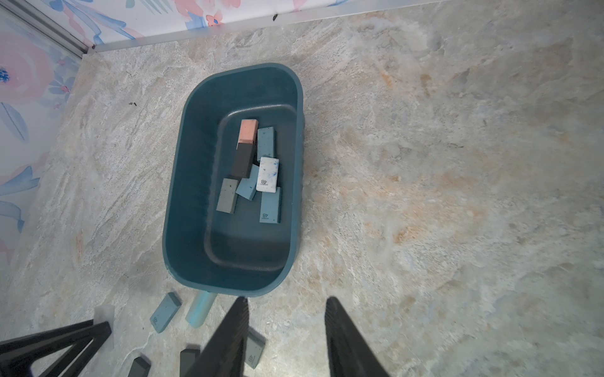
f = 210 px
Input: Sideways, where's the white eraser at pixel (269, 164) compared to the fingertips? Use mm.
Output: The TCP must translate sideways to align with the white eraser at pixel (269, 164), by 27 mm to the left.
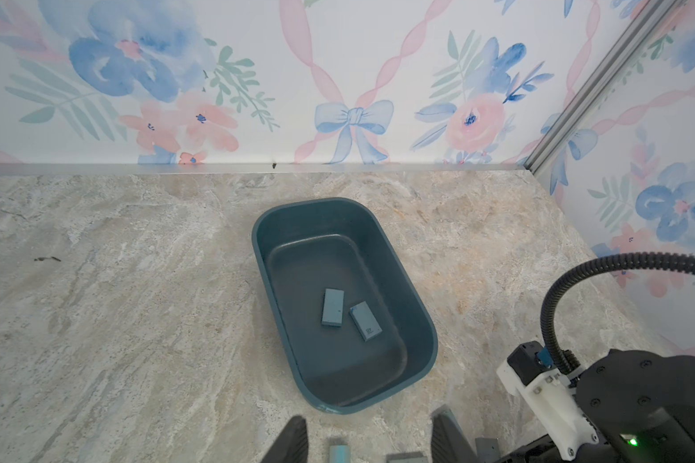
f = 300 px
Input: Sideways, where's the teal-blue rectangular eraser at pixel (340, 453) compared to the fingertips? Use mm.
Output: The TCP must translate sideways to align with the teal-blue rectangular eraser at pixel (340, 453), by 31 mm to the left.
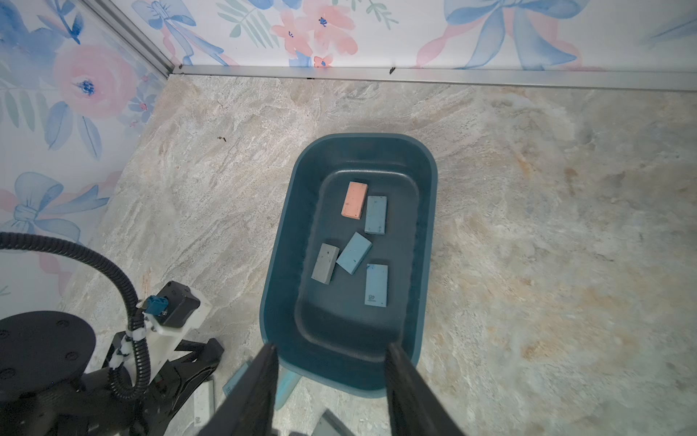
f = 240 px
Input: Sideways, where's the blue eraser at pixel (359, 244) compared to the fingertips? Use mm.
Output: The TCP must translate sideways to align with the blue eraser at pixel (359, 244), by 31 mm to the right.
